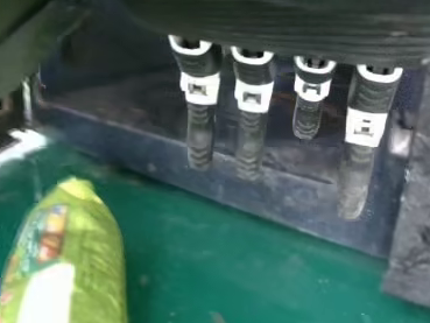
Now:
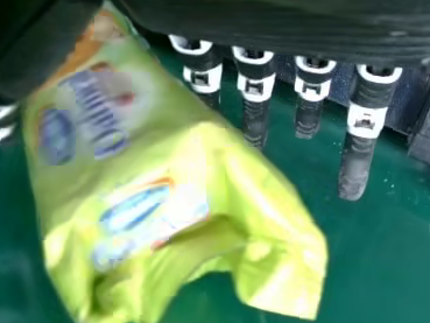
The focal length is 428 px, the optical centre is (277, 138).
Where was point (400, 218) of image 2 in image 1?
out of view
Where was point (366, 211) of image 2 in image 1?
out of view
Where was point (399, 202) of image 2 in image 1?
out of view
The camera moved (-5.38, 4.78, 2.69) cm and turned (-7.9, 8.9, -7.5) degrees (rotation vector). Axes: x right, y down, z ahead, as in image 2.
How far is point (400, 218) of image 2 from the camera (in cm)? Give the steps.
Match in image 1: out of view, so can't triangulate
Depth by eye ≈ 18.2 cm
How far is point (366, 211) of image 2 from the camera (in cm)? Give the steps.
Match in image 1: out of view, so can't triangulate
Depth by eye ≈ 18.0 cm
